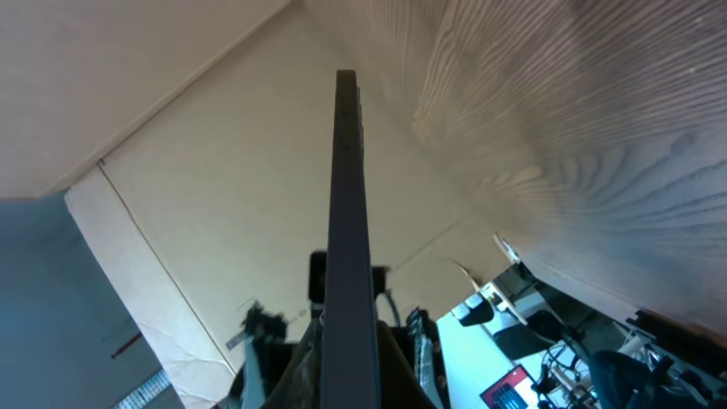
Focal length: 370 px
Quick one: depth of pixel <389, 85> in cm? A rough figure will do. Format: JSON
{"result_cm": 65}
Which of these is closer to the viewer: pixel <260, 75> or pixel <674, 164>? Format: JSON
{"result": "pixel <674, 164>"}
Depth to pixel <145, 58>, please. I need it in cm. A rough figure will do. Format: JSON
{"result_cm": 70}
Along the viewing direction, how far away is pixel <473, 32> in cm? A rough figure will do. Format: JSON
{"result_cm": 29}
